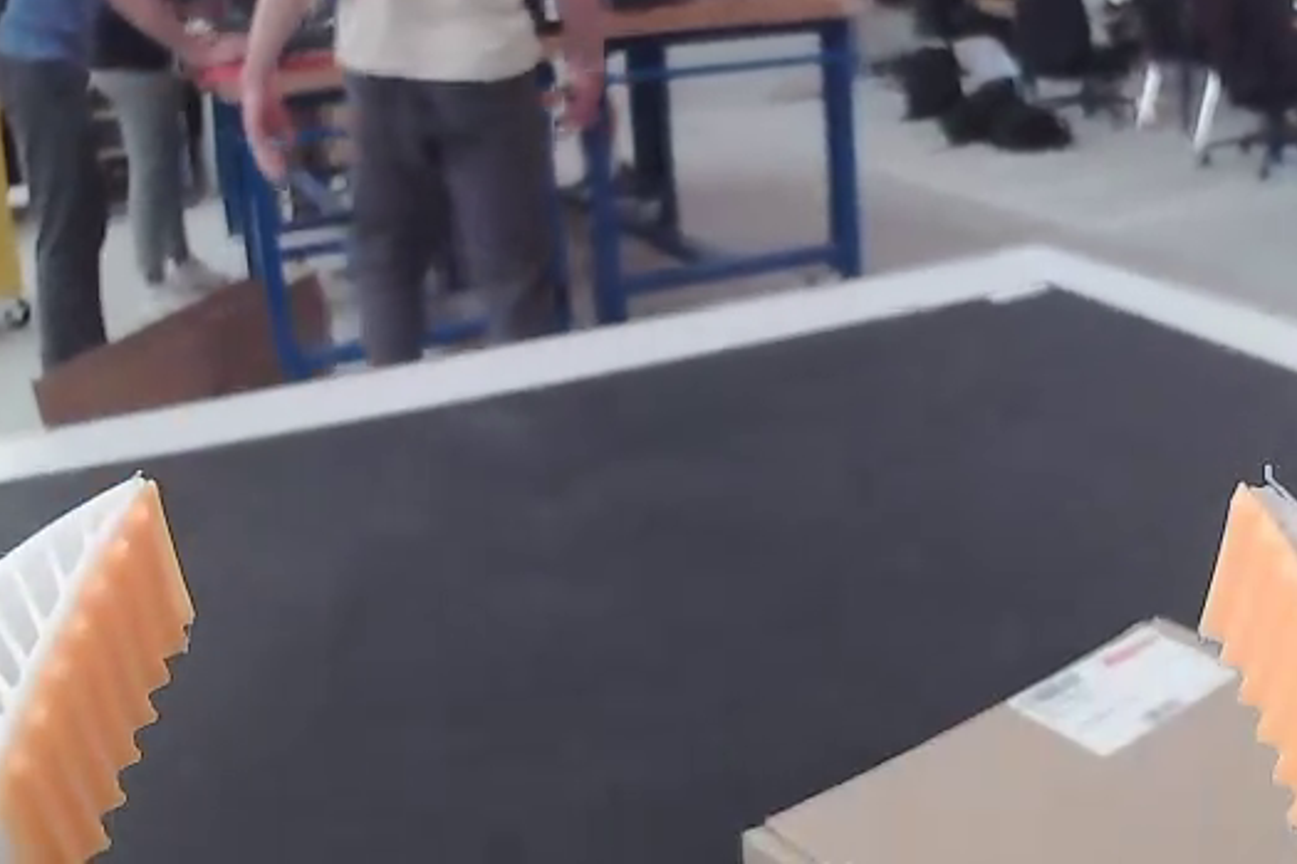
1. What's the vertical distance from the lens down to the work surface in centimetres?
33.3 cm
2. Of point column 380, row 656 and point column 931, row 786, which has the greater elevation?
Point column 931, row 786
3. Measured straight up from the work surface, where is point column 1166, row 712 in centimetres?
9.8 cm
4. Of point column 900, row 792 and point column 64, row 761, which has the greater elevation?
Point column 64, row 761
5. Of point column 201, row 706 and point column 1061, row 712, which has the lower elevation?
Point column 201, row 706
